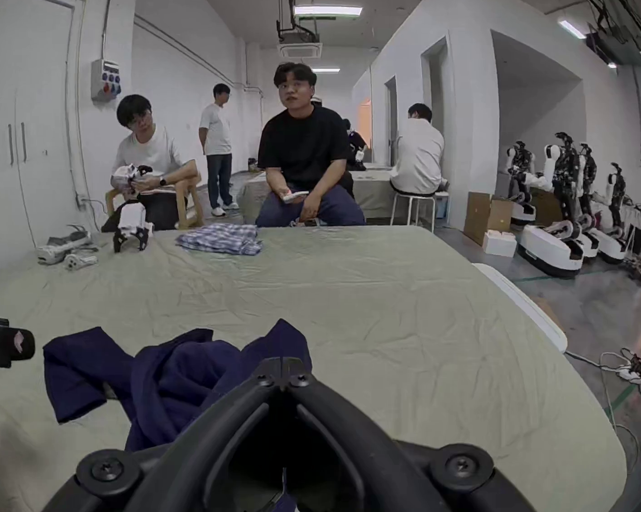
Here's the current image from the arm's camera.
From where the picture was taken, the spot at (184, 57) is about 3779mm away.
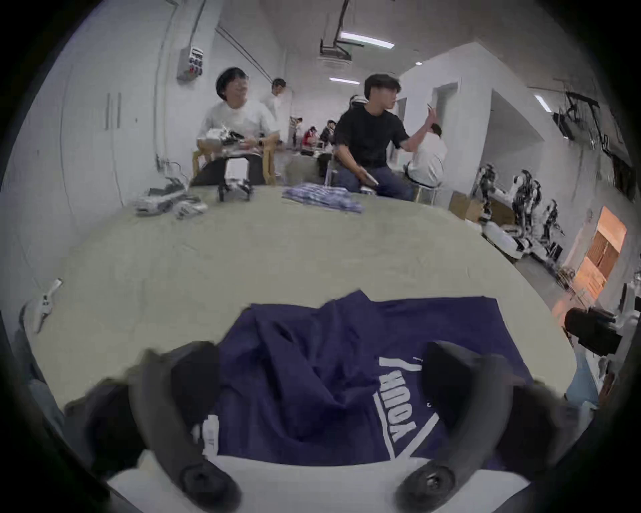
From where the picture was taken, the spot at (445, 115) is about 2366mm away.
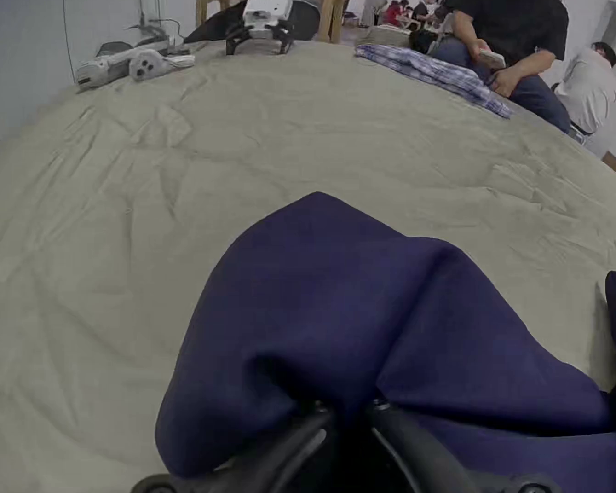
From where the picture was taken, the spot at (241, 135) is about 209mm away.
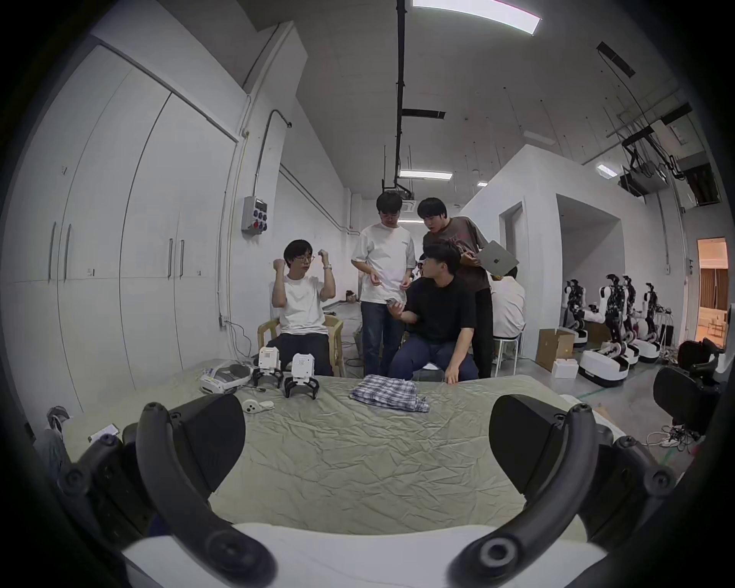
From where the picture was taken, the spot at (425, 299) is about 1397mm away.
